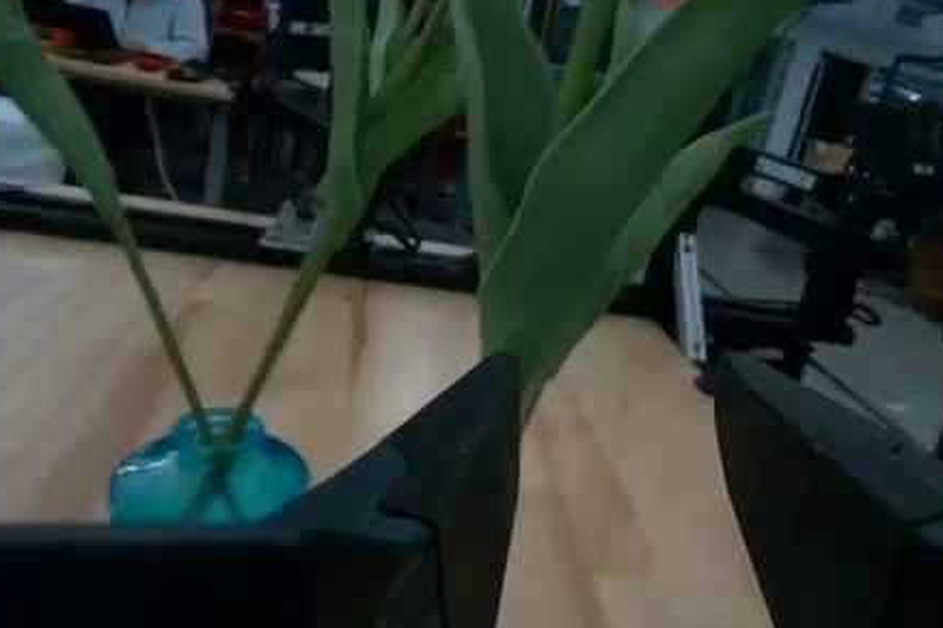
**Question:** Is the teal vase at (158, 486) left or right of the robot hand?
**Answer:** Left

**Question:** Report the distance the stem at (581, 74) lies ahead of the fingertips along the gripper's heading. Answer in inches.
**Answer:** About 1.2 in

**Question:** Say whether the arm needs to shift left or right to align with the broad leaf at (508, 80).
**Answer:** Left

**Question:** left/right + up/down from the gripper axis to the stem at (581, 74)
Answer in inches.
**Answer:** Left 0.3 in / up 1.8 in

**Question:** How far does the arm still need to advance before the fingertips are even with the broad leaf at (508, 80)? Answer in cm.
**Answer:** About 3.2 cm

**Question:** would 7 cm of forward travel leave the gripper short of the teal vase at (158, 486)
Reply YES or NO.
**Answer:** YES

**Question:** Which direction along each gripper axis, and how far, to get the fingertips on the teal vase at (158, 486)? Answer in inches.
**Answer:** Left 6.3 in / down 4.2 in / forward 4.6 in

